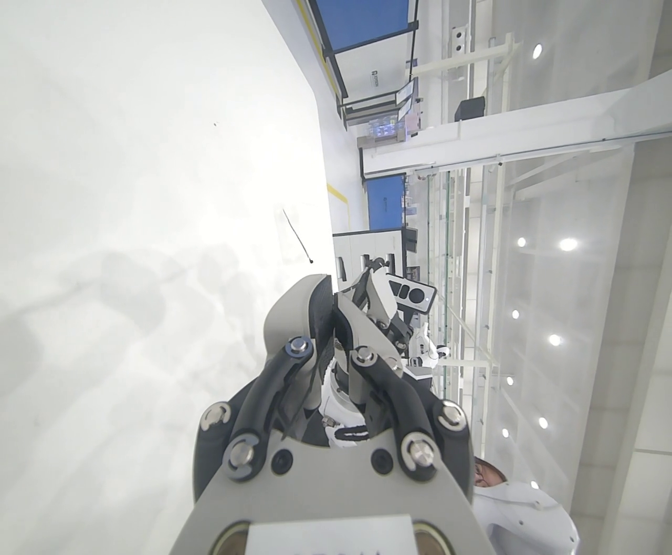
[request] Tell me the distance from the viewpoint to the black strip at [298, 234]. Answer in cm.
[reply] About 43.8 centimetres.
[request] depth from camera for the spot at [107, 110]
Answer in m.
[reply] It's roughly 0.149 metres from the lens.
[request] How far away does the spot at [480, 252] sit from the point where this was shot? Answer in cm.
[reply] About 457.0 centimetres.
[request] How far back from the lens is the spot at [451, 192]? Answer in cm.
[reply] It's roughly 466.6 centimetres from the lens.
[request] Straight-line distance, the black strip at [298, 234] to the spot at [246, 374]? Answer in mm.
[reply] Estimated: 265 millimetres.
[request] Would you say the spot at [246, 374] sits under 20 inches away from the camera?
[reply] yep
